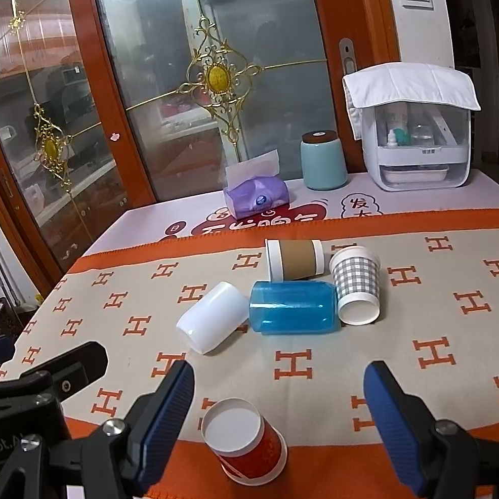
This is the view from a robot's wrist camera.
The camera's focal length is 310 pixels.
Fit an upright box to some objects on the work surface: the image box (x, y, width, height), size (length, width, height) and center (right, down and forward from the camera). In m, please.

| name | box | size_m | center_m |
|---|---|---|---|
| red paper cup | [201, 398, 86, 88] | [0.061, 0.058, 0.076] | [-0.007, 0.179, 0.237] |
| blue plastic cup | [250, 281, 90, 54] | [0.107, 0.043, 0.059] | [0.057, 0.080, 0.381] |
| white plastic cup | [176, 282, 73, 72] | [0.093, 0.047, 0.055] | [-0.044, 0.100, 0.400] |
| checkered paper cup | [330, 246, 50, 79] | [0.075, 0.060, 0.066] | [0.139, 0.051, 0.382] |

